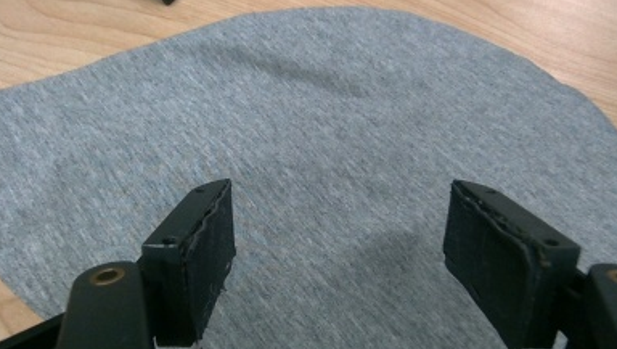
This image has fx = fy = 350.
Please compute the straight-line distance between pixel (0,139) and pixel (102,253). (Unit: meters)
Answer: 0.059 meters.
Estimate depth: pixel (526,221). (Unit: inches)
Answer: 2.9 inches.
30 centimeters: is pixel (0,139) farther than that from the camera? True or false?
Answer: False.
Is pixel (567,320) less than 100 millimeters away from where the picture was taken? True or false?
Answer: True.
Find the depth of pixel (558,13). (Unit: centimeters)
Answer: 19.3 centimeters.
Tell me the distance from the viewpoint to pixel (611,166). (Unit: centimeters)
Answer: 14.5 centimeters.
